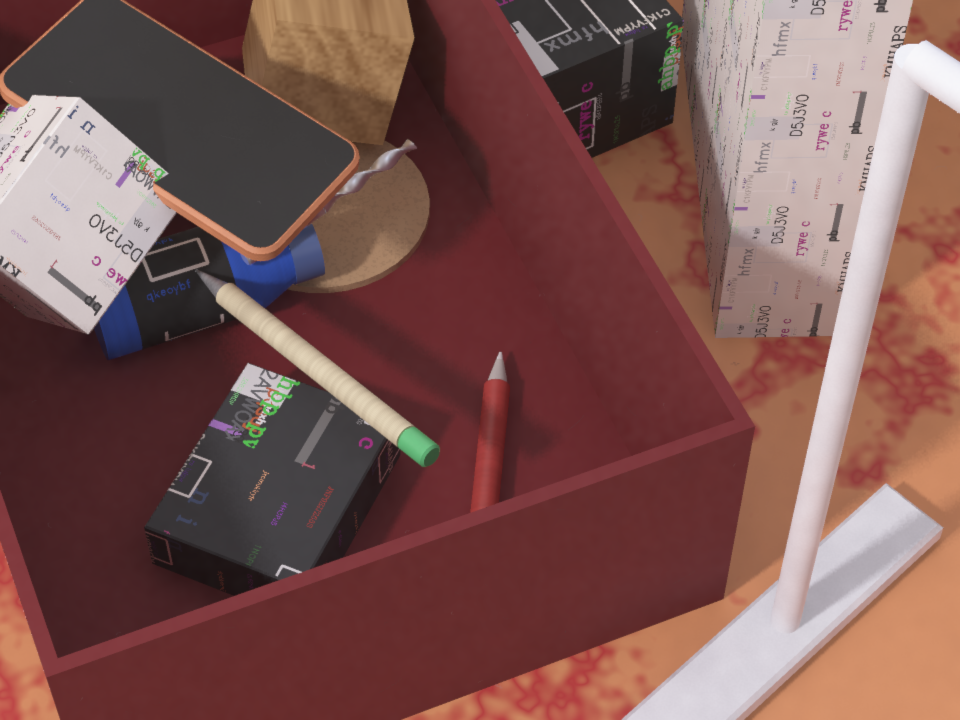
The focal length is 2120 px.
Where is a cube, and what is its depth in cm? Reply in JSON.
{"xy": [332, 59], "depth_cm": 93.4}
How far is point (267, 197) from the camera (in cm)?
85.5
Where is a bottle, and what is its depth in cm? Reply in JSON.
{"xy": [183, 296], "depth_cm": 89.5}
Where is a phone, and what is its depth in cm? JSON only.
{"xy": [191, 124], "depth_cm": 87.0}
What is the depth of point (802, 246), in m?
0.881
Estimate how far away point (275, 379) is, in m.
0.877
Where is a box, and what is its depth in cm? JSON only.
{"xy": [72, 211], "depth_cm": 83.6}
